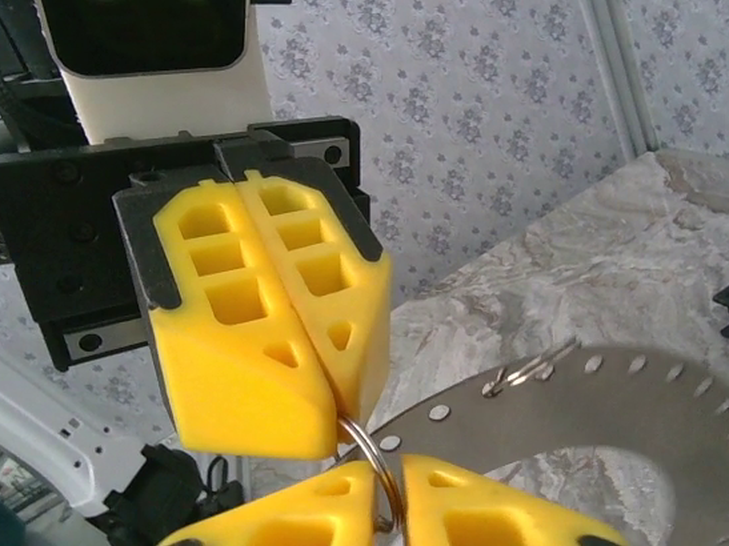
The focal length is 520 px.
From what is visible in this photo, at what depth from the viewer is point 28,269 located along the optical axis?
0.132 m

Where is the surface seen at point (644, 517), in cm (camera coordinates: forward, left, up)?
(35.3, -19.8, -17.3)

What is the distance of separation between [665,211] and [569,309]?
194 millimetres

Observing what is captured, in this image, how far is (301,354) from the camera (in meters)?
0.094

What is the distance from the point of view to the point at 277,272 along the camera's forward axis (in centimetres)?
10.7

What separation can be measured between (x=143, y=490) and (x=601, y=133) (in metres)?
0.784

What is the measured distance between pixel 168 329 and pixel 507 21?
2.486 ft

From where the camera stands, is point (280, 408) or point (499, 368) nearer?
point (280, 408)

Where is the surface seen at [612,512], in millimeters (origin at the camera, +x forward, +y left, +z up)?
(367, -181, -175)

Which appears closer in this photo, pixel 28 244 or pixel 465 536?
pixel 465 536

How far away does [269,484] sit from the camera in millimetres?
580

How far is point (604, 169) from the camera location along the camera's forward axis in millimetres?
831

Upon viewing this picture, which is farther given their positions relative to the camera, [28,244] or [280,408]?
[28,244]

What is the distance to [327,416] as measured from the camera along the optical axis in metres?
0.090

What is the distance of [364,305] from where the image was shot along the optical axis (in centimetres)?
10.5

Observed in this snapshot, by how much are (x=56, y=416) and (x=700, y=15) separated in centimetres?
79.9

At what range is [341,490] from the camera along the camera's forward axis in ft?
0.258
